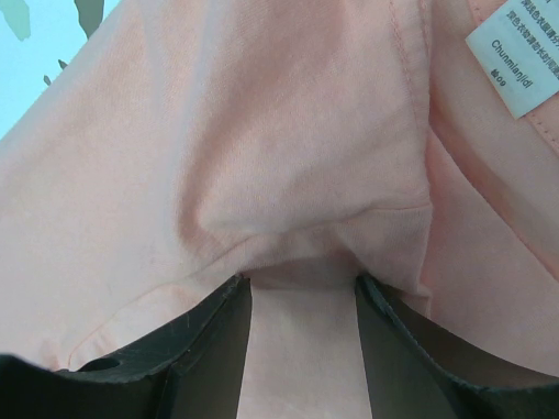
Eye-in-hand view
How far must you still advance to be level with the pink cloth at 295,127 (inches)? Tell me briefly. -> 1.0 inches from the fingertips.
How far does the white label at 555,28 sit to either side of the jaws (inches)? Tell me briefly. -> 2.5 inches to the right, approximately.
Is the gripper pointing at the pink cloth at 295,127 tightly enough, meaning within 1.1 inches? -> no
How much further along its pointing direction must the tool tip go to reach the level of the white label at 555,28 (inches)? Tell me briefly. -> 1.1 inches or so.
